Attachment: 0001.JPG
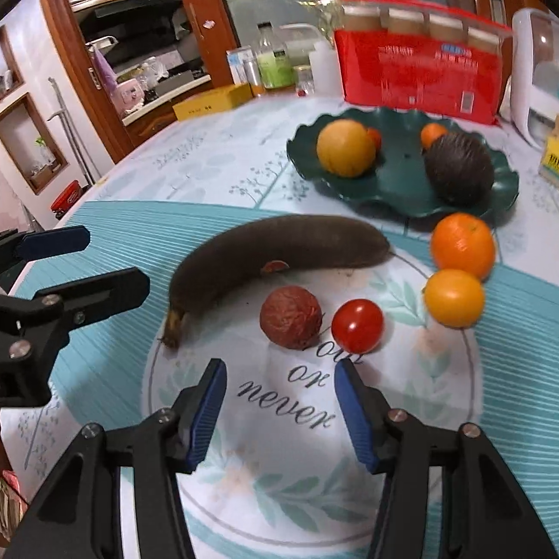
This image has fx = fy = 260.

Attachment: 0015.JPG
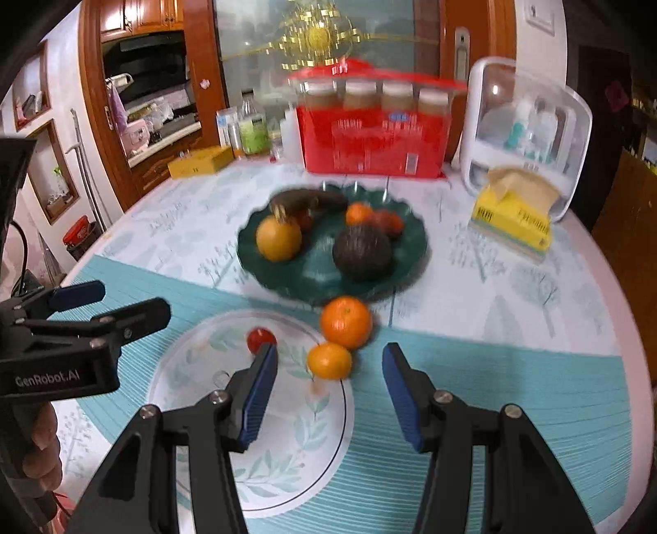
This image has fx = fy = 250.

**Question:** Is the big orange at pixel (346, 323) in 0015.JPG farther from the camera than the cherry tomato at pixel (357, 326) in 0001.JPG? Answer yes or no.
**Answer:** Yes.

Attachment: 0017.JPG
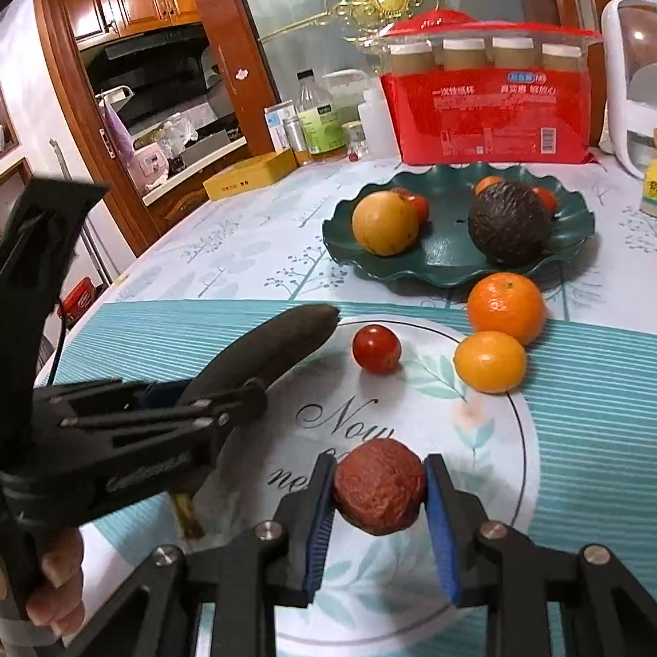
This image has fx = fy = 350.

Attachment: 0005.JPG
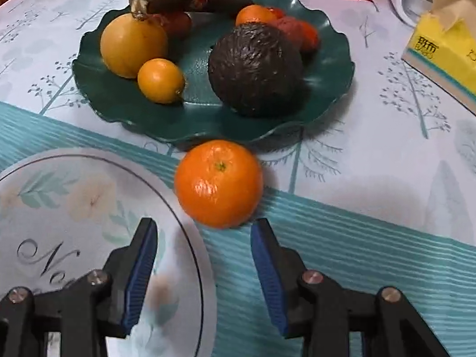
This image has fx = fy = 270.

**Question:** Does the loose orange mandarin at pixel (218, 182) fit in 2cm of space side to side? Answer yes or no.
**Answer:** No.

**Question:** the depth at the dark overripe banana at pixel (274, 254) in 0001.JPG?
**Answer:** Roughly 15.5cm.

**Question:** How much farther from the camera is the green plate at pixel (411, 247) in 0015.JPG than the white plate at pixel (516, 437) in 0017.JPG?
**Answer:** 13.1cm.

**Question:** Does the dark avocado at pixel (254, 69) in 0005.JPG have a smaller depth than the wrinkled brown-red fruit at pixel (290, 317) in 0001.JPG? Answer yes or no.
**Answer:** No.

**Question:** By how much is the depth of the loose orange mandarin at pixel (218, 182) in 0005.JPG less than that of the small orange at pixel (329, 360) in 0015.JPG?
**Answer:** 6.4cm.

